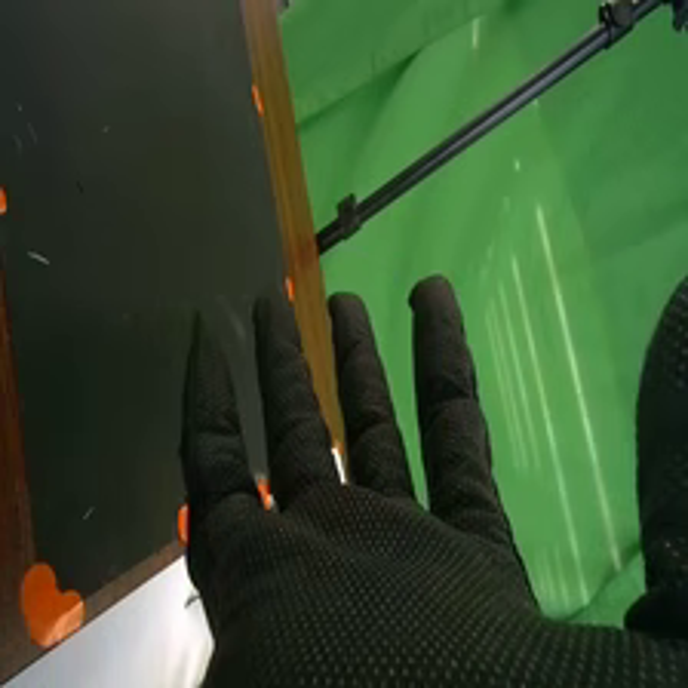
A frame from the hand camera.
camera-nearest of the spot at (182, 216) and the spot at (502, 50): The spot at (182, 216)
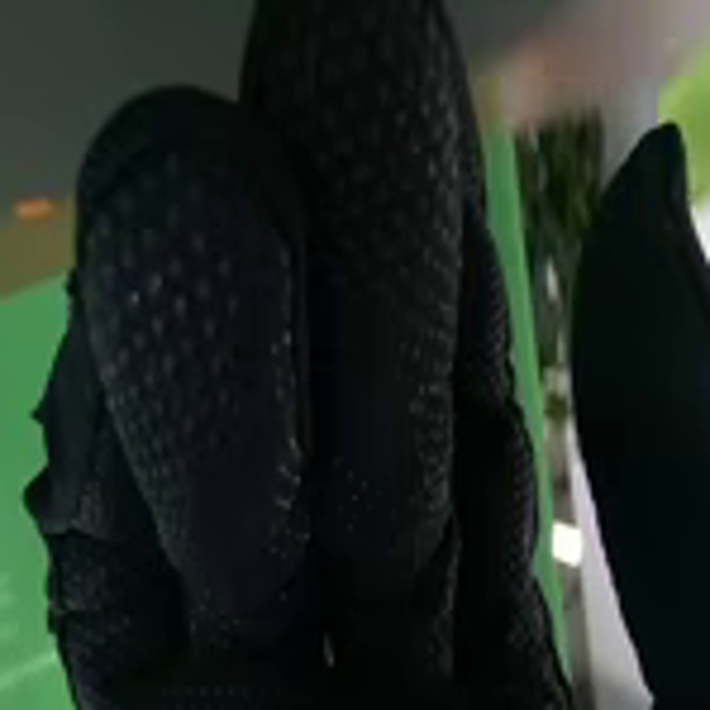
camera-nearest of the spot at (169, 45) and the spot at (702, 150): The spot at (169, 45)
